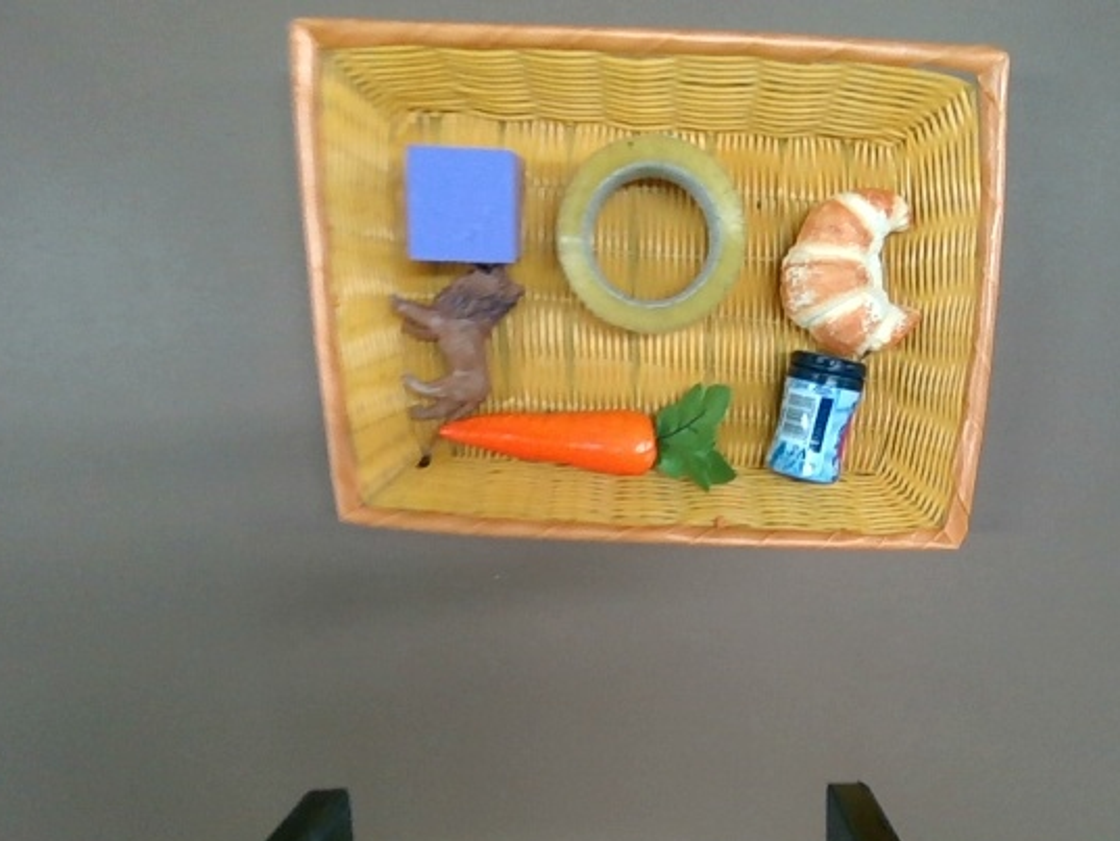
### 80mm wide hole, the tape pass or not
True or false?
false

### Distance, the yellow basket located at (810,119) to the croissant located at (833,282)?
Looks like 101mm.

